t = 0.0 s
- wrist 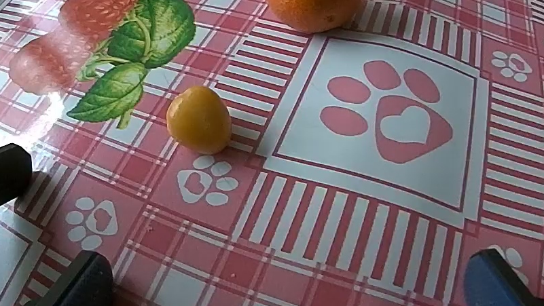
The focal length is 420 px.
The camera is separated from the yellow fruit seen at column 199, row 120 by 12.7 cm.
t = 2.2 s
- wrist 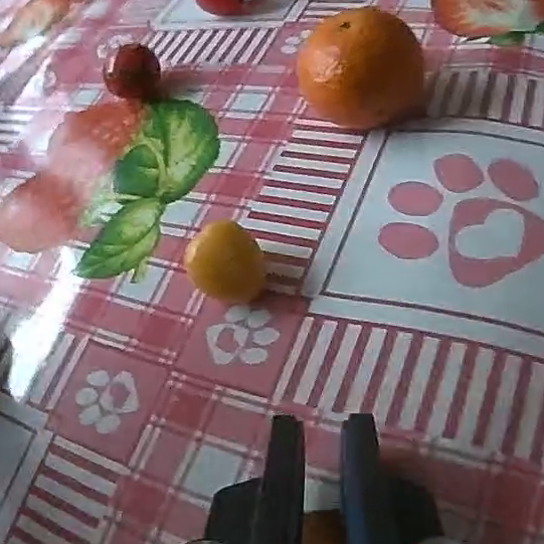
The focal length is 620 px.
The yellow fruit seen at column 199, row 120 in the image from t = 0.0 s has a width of 2.3 cm.
